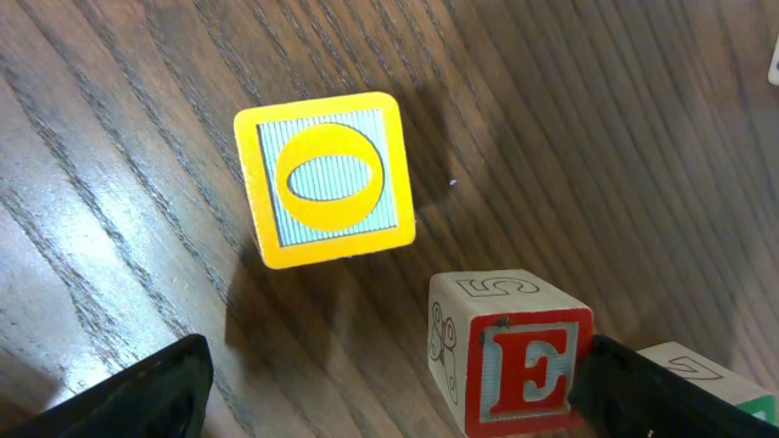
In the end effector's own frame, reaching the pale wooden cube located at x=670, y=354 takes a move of 0.089 m to the right, 0.021 m down and 0.022 m forward.
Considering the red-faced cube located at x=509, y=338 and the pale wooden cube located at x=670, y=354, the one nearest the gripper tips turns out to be the red-faced cube.
